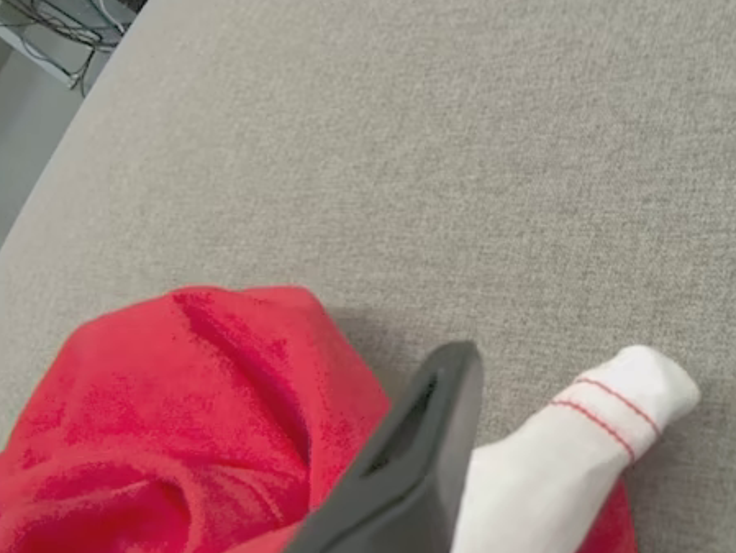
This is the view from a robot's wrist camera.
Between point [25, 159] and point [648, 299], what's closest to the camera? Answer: Point [648, 299]
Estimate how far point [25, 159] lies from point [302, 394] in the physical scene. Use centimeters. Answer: 146.5cm
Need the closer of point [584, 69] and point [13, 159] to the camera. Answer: Point [584, 69]
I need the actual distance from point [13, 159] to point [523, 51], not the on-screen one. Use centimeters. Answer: 147.2cm
